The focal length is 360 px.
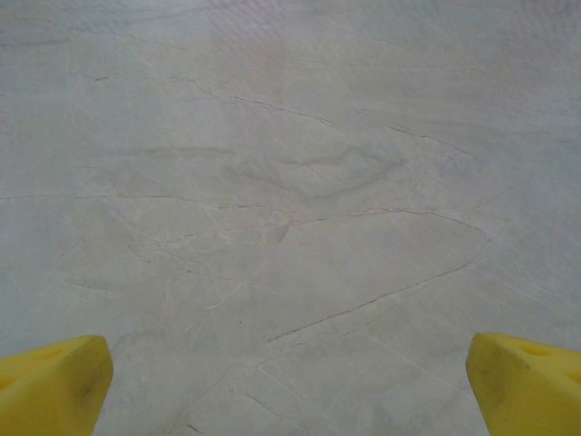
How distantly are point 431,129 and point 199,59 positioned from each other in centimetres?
17.1

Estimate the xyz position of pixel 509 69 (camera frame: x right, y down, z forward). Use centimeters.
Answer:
(16.6, -11.1, 26.2)

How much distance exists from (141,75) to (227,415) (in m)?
0.224

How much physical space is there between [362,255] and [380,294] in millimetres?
20

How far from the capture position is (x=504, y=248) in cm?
17.1

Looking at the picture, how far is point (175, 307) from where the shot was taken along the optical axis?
0.495 feet

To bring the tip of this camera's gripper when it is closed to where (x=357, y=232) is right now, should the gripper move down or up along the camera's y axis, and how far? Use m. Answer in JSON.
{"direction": "up", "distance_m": 0.029}

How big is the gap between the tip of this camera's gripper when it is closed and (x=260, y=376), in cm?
5.1

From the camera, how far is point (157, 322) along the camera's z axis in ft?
0.483

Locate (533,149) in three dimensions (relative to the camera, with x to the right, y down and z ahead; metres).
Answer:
(0.149, -0.042, 0.212)

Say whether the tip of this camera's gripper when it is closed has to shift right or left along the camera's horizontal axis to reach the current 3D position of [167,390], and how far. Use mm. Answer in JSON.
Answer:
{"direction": "left", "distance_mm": 45}

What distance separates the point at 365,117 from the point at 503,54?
14.3 cm

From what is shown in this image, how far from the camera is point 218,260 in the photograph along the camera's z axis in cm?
16.4

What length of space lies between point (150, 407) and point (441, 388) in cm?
10.9

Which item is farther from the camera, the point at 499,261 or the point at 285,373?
the point at 499,261

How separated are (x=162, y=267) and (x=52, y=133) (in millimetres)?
122

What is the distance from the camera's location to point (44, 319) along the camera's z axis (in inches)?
5.77

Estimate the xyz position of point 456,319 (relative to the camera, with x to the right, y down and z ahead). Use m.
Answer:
(0.072, 0.042, 0.150)

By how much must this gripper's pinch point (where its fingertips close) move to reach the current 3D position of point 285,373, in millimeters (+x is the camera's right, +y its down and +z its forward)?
(-1, 24, 44)

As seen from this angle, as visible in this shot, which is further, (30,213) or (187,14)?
(187,14)

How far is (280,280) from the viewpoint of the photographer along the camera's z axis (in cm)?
15.9

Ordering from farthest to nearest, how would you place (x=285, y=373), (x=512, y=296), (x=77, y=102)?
(x=77, y=102) > (x=512, y=296) > (x=285, y=373)

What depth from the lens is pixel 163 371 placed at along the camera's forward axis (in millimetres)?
136

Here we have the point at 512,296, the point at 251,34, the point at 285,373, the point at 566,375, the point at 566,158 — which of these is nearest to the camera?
the point at 566,375

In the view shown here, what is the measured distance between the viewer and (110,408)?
0.128 metres

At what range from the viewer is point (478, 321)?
0.150 m

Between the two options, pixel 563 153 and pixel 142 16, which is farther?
pixel 142 16
